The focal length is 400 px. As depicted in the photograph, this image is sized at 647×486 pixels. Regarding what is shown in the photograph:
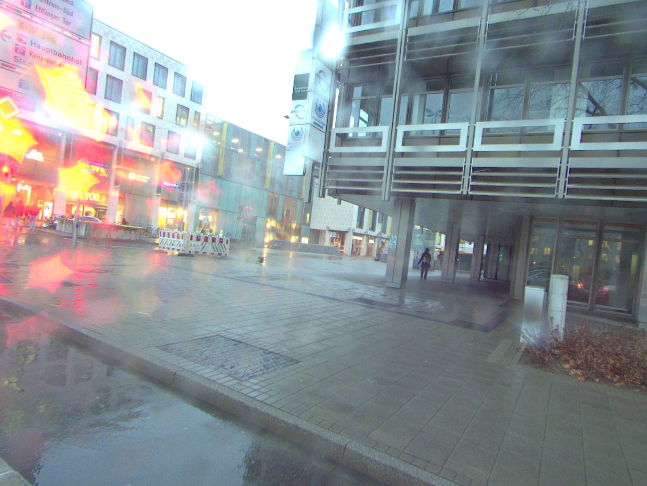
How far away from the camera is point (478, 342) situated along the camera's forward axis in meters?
6.78

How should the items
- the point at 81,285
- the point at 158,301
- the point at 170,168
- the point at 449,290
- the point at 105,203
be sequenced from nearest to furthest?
1. the point at 158,301
2. the point at 81,285
3. the point at 449,290
4. the point at 105,203
5. the point at 170,168

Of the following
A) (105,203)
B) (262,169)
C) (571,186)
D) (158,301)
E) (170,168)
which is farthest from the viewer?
(262,169)

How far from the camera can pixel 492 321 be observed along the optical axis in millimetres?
9164

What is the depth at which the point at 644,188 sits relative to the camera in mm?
9164

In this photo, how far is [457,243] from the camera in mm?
20250

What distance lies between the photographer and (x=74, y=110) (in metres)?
10.8

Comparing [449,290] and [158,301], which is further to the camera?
[449,290]

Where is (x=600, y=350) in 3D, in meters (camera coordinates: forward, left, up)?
(5.83, -4.26, -1.59)

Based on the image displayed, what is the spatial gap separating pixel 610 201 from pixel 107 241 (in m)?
25.2

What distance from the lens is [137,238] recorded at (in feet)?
87.4

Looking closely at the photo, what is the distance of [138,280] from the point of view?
10.1 meters

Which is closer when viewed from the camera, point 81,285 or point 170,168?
point 81,285

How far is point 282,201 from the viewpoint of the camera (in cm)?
7327

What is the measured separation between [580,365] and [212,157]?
59992 mm

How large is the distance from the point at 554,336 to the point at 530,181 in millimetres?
6746

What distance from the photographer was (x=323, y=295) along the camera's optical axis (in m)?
10.8

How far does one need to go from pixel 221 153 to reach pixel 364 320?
58061mm

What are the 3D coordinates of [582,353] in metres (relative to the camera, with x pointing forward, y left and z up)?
(6.00, -4.08, -1.67)

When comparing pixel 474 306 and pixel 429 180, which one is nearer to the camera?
pixel 474 306

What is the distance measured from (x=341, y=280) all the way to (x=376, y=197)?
10.6 ft

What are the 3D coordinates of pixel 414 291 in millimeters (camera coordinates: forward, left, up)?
(13750, -3201, -1625)

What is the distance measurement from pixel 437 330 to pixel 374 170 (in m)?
7.91
